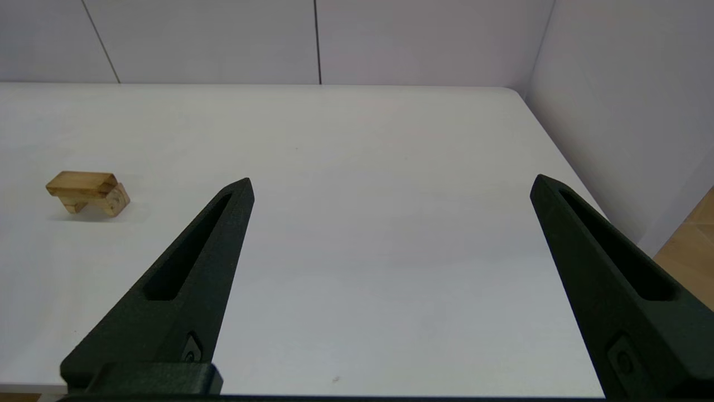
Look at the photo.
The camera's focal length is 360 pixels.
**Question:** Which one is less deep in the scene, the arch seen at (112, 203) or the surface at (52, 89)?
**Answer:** the arch seen at (112, 203)

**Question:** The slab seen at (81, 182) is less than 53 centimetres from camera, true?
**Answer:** yep

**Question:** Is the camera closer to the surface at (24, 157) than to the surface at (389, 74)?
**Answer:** yep

